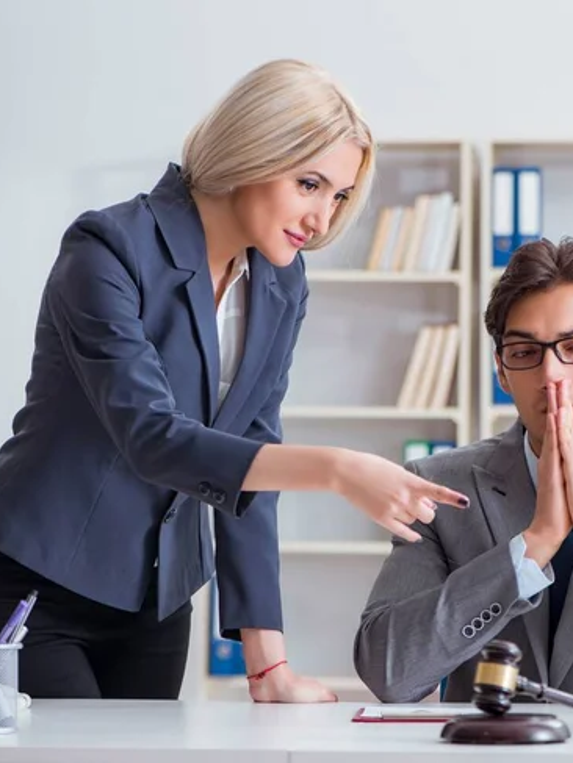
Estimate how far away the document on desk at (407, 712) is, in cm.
399.3
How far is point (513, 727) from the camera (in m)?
3.368
